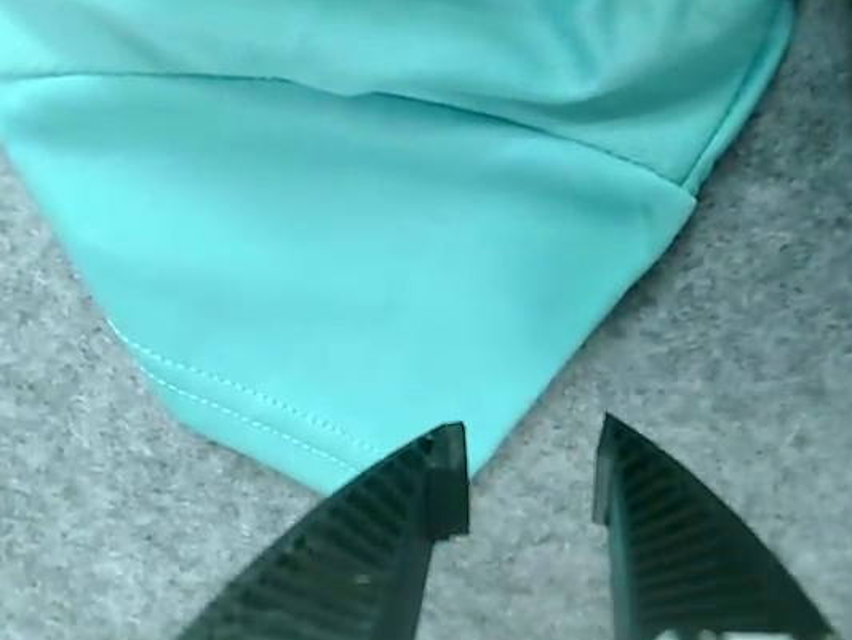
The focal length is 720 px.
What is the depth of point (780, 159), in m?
0.141
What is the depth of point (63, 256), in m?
0.165
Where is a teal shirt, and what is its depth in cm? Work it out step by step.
Pixel: (370, 175)
Edge pixels: (45, 213), (691, 213)
Size in the image = 691 - 45 = 646 px
True size: about 12.8 cm
Depth = focal length * true size / size in the image = 720 * 12.8 / 646 = 14.3 cm
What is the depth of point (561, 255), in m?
0.145
